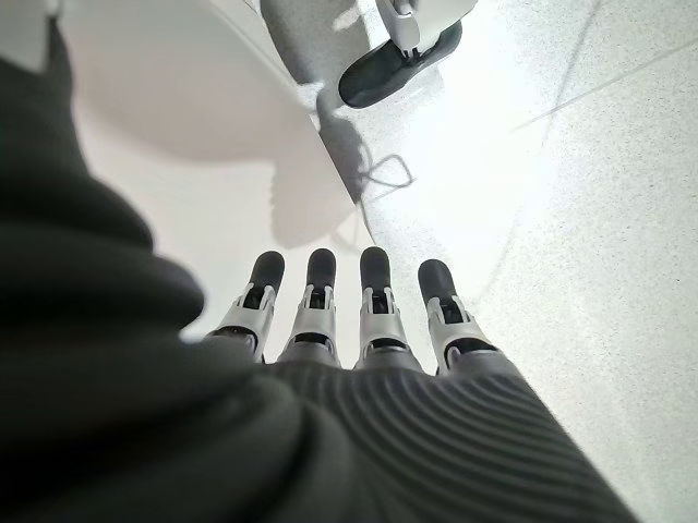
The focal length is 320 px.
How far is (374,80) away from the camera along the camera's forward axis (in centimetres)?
50.7

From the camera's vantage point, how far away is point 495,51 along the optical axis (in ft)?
1.606

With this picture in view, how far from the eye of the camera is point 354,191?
598mm

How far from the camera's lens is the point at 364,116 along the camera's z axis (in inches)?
21.98

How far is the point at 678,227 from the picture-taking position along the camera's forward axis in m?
0.487

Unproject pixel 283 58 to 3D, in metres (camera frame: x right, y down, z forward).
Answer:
(-0.067, -0.358, 0.565)

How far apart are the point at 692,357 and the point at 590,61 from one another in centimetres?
51.2

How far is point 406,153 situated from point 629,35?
1.113 feet

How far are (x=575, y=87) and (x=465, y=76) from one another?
0.518 feet

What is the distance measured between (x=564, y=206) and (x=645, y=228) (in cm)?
12.2

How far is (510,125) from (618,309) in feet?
1.170

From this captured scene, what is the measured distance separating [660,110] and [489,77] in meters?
0.245

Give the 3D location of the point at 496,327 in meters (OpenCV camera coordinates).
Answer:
(0.323, 0.117, 0.600)

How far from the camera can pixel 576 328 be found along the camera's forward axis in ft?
1.851

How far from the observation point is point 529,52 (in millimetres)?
480

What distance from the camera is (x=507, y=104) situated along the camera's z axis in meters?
0.504

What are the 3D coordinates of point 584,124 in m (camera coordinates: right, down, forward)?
(0.396, -0.210, 0.487)

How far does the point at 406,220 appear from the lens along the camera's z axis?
0.589 m

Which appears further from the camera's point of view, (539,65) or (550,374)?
(550,374)
